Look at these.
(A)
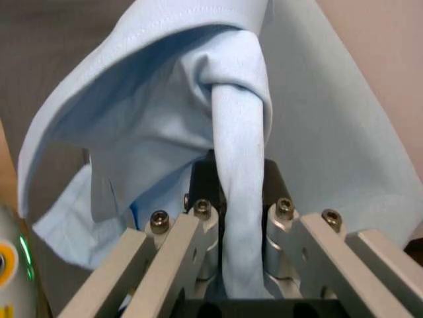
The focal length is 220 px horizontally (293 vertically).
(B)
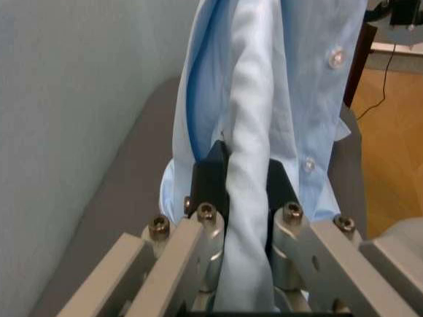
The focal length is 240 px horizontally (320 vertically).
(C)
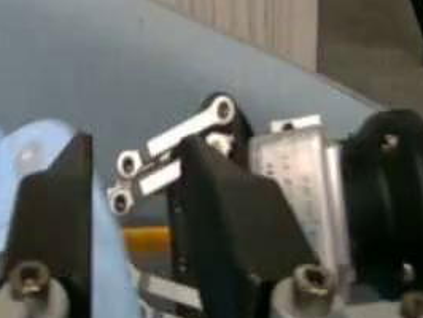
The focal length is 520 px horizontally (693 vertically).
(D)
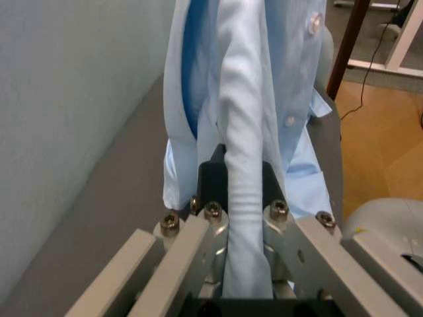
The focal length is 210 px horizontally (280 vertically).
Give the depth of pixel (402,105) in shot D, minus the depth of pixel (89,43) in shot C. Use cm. 57.1 cm
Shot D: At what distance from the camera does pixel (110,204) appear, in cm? ~51.9 cm
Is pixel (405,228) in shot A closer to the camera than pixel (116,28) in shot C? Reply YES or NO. YES
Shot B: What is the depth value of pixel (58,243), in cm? ~51.7 cm
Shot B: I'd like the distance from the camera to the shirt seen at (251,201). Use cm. ~9.7 cm
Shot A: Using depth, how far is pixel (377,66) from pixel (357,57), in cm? ~5.4 cm
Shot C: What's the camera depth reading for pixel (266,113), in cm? ~55.1 cm
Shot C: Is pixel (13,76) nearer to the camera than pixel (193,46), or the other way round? Pixel (193,46)
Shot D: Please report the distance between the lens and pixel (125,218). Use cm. ~49.6 cm
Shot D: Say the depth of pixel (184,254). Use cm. ~7.3 cm
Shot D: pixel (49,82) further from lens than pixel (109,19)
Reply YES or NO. NO
